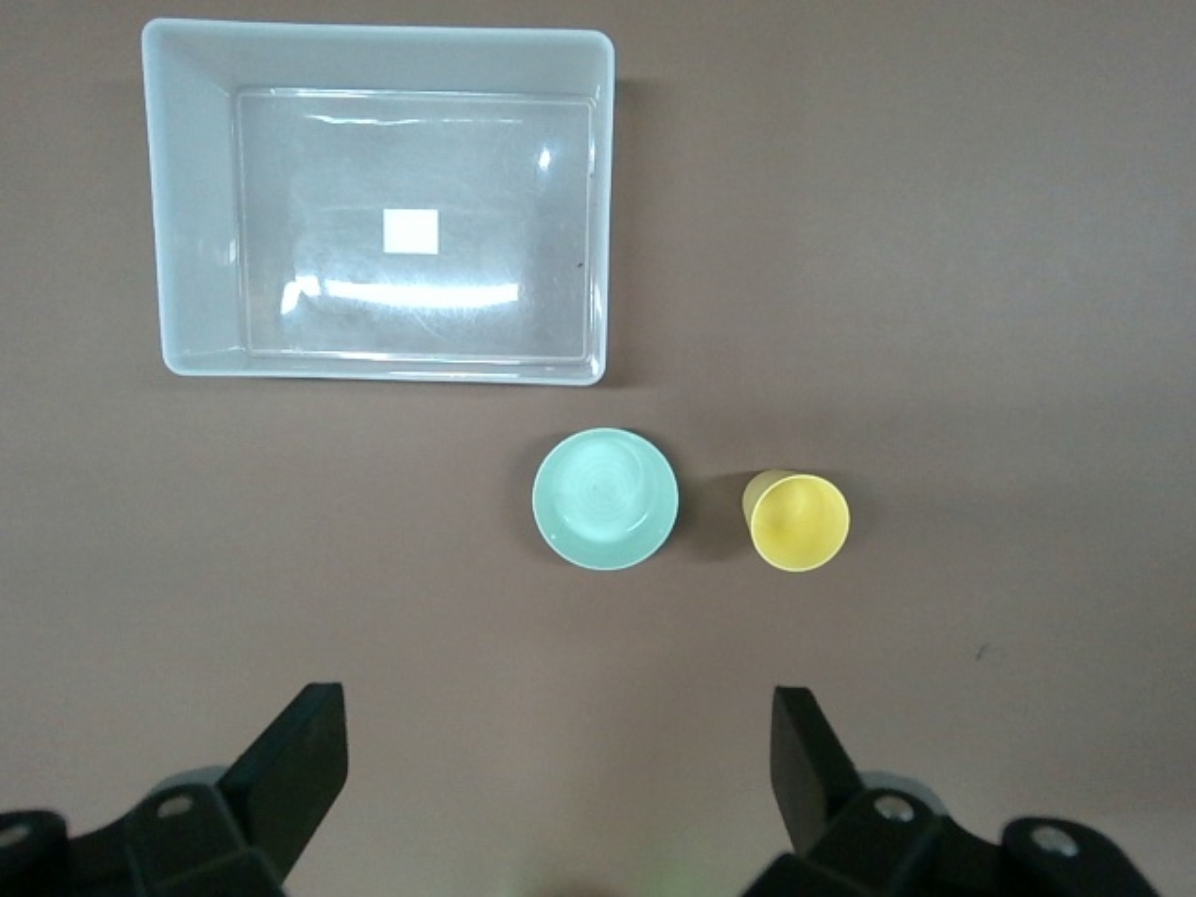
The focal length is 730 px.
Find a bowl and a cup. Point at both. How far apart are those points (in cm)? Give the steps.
Bowl: at (606, 498), depth ≈ 64.3 cm
Cup: at (798, 520), depth ≈ 61.6 cm
Offset across the image ≈ 16.4 cm
Depth offset = 64.3 − 61.6 = 2.7 cm
Distance = √(offset across the image² + depth offset²) = √(16.4² + 2.7²) = 16.6 cm
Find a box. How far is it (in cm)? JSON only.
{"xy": [189, 206], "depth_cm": 53.4}
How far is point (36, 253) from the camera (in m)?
0.600
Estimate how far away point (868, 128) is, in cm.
59.3
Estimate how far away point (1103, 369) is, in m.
0.627
